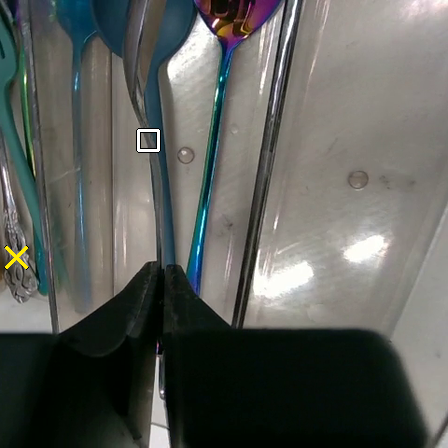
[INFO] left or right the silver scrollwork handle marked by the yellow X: left
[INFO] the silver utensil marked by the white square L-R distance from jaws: left 0.8 centimeters
